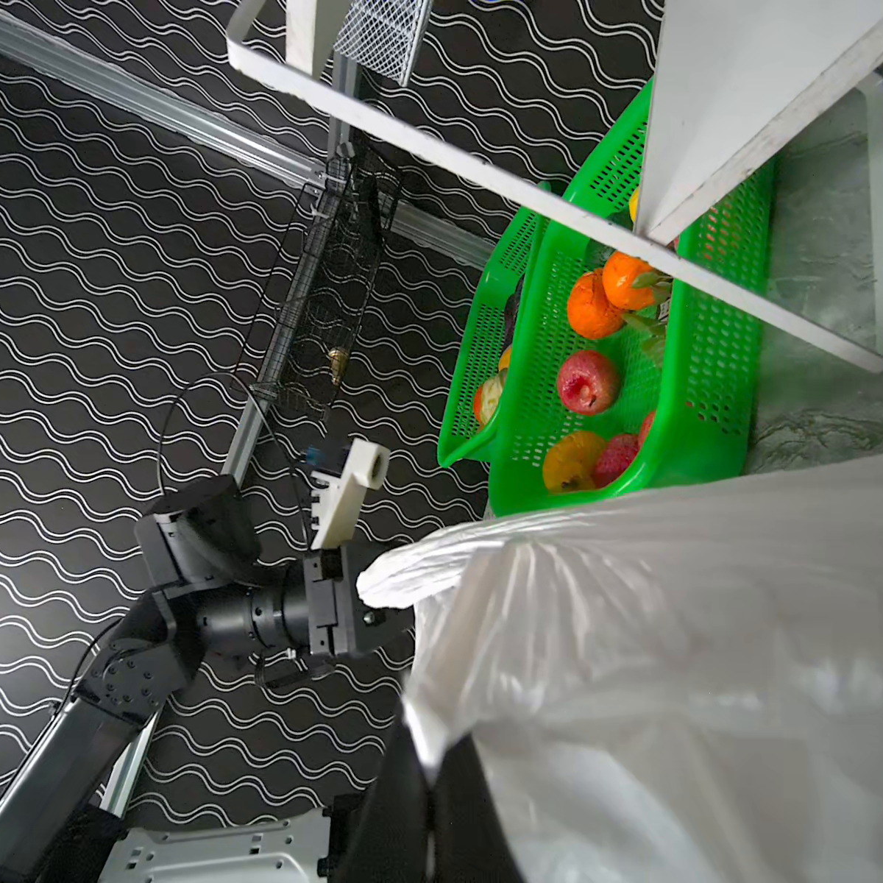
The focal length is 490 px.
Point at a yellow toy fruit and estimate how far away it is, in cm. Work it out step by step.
Pixel: (569, 464)
Edge pixels: (565, 491), (581, 430)
Size in the image = √((581 - 565)² + (491 - 430)²) = 63 px
Real size ≈ 5.6 cm
Distance from the camera = focal length × real size / size in the image = 490 × 5.6 / 63 = 43.6 cm
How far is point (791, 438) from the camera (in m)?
0.31
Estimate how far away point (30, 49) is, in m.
0.74
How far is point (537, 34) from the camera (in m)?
0.53
